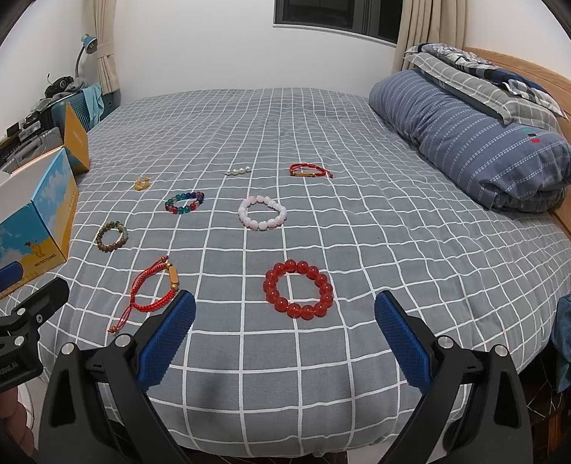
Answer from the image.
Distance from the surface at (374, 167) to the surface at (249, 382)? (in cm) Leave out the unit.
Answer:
49.5
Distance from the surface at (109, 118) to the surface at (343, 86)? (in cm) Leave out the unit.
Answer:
128.2
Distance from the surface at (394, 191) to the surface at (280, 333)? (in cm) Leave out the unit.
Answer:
33.8
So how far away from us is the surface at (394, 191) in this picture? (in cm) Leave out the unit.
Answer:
39.5
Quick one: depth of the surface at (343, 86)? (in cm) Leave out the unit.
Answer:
104.1
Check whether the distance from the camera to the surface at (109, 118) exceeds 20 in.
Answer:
yes
